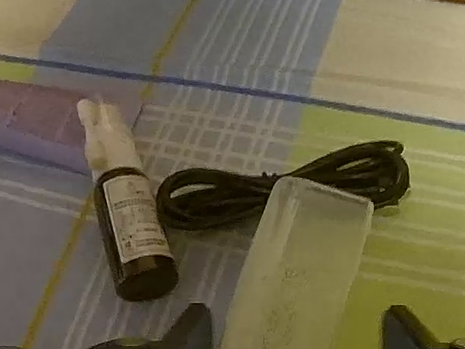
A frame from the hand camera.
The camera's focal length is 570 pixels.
Input: To place the purple tube @ <15, 114> at the dark spray bottle @ <134, 236>, which direction across the image would it travel, left or right?
Output: right
Input: With fingers that open to 1 cm, is the dark spray bottle @ <134, 236> too wide for the gripper to close around it?
Output: Yes.
Input: Considering only the image's vertical axis, to reach the purple tube @ <15, 114>, which way does the dark spray bottle @ <134, 236> need to move?
Output: up
